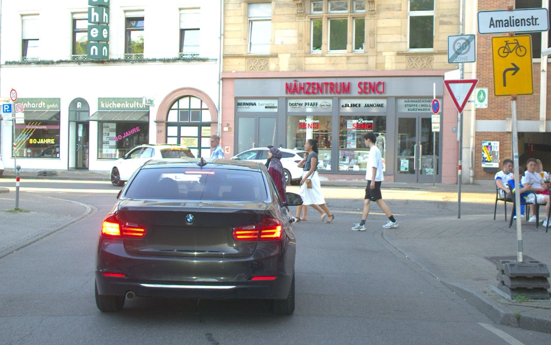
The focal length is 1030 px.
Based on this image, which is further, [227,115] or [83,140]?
[83,140]

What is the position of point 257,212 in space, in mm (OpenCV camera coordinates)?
(-151, 334, 8664)

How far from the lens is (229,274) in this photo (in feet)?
27.8

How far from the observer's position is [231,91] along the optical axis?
45765 mm

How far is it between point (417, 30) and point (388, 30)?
1.21m

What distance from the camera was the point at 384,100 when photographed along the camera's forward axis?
43356 mm

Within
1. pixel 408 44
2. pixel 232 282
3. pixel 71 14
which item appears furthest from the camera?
pixel 71 14

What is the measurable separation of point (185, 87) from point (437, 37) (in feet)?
41.3

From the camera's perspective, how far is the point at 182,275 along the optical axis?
27.7 feet

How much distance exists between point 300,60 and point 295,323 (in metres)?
36.1

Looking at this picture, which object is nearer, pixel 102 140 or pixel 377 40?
pixel 377 40

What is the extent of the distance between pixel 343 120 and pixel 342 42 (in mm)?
7237

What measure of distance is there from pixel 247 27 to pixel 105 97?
25.4ft

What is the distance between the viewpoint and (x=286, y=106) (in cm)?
4505

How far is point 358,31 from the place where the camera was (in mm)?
43638

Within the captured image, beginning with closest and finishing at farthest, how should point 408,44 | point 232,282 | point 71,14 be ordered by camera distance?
1. point 232,282
2. point 408,44
3. point 71,14

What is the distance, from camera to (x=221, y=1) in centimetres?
4600

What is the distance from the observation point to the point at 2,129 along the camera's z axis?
50339 millimetres

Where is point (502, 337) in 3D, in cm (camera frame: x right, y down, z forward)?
(195, 141, 891)

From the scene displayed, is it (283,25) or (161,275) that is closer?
(161,275)

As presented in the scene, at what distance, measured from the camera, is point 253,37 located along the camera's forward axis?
4553cm

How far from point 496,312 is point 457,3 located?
33.3 m

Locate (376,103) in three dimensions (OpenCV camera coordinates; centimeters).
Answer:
(425, -289, 4349)
